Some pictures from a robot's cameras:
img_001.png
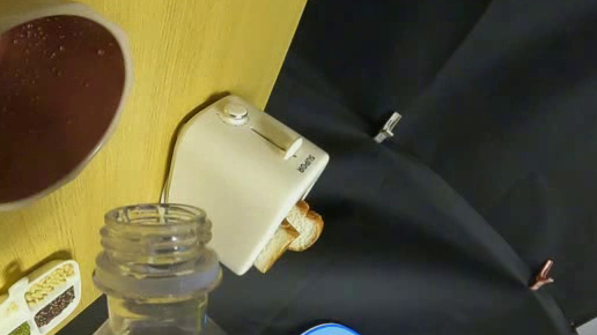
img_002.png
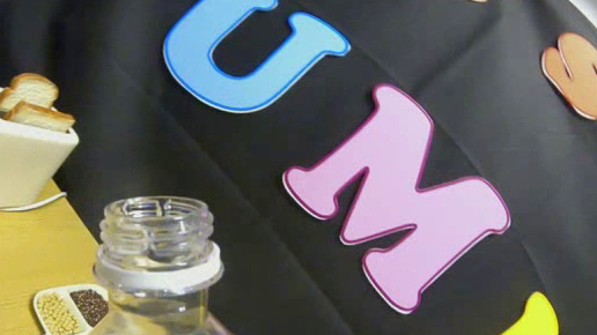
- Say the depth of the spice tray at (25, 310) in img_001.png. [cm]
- The camera is 26.4 cm from the spice tray at (25, 310) in img_001.png.
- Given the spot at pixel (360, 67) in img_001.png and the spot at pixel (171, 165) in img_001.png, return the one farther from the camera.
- It's the spot at pixel (360, 67) in img_001.png.
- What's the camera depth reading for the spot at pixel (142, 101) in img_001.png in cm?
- That's 32.4 cm.
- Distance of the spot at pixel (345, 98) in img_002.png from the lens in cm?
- It's 66.3 cm away.
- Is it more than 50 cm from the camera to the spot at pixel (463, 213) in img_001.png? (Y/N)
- Y.
